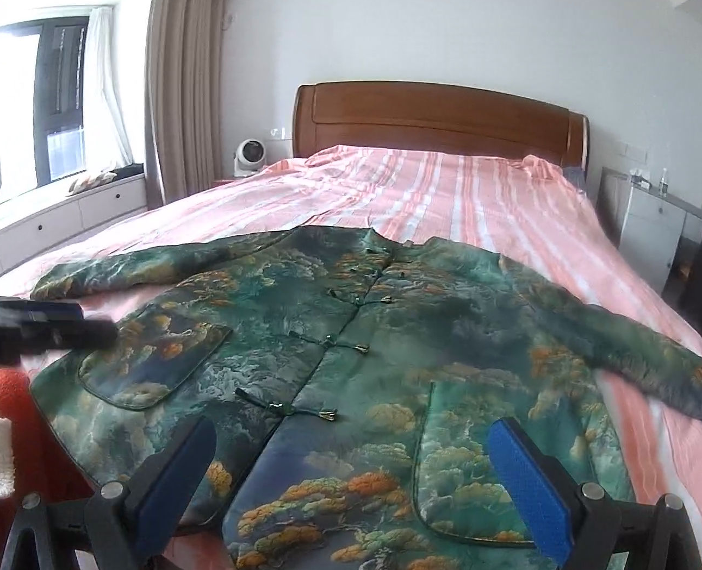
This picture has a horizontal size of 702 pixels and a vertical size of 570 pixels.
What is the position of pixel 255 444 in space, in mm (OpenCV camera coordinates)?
(-65, 107, 204)

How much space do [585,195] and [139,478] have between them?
191.2 cm

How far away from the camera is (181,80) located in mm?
1857

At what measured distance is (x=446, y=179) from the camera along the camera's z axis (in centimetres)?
146.9

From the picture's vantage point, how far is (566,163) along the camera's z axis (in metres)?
1.561

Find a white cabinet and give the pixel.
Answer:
(656,221)

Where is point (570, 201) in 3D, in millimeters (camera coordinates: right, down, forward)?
(1067, -438, 1364)

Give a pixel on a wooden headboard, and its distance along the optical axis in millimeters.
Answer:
[438, 118], 1716 millimeters

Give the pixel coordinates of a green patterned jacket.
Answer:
[361, 363]

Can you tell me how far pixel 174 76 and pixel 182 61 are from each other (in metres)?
0.174

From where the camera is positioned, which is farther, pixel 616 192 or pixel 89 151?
pixel 89 151

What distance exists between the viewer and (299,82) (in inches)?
79.68

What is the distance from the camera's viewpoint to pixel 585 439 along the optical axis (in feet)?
0.638

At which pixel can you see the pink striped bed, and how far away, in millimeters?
(455, 199), 1189 millimeters

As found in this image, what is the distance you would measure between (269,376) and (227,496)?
0.111 meters

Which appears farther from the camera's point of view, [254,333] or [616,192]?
[616,192]

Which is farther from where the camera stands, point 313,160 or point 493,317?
point 313,160

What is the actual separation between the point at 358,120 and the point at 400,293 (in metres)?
1.768

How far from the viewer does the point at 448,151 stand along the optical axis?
68.49 inches

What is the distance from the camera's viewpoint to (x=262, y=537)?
0.142 meters

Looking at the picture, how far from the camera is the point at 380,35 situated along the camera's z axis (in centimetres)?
173.9
